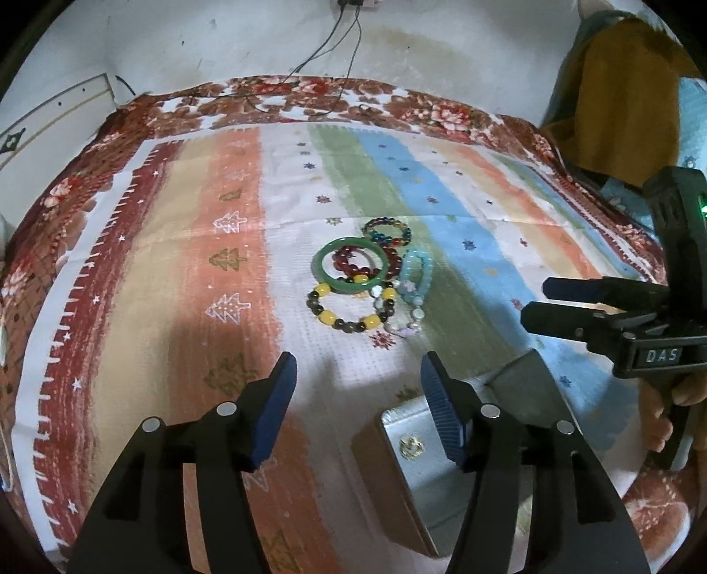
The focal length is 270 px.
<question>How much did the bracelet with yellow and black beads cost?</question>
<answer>Can't tell from the photo.</answer>
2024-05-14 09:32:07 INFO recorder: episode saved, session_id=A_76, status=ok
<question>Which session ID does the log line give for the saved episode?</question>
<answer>The session ID is A_76.</answer>
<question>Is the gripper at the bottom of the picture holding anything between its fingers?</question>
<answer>No, its two fingers are open with nothing gripped between them.</answer>
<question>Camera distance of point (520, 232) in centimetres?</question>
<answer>44.3 centimetres</answer>
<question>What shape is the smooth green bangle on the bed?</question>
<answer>It is a round ring.</answer>
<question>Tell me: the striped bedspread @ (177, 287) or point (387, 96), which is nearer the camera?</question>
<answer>the striped bedspread @ (177, 287)</answer>
